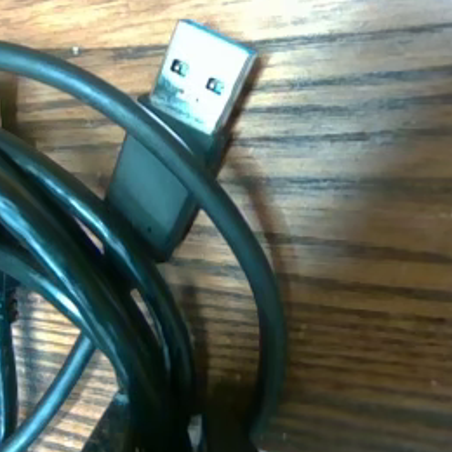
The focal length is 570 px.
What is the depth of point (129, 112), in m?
0.084
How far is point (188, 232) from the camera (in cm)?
9.6
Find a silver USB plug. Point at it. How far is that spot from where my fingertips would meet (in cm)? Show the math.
Where the fingertips would meet: at (187, 421), depth ≈ 9.5 cm
Silver USB plug: at (211, 61), depth ≈ 8.5 cm
Forward = object depth - fingertip depth = 8.5 - 9.5 = -1.0 cm
Right of the fingertips ≈ 0.4 cm
Down from the fingertips ≈ -5.8 cm
Straight-line distance = √(forward² + right² + down²) = √((-1.0)² + 0.4² + (-5.8)²) = 5.9 cm
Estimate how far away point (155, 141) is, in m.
0.084
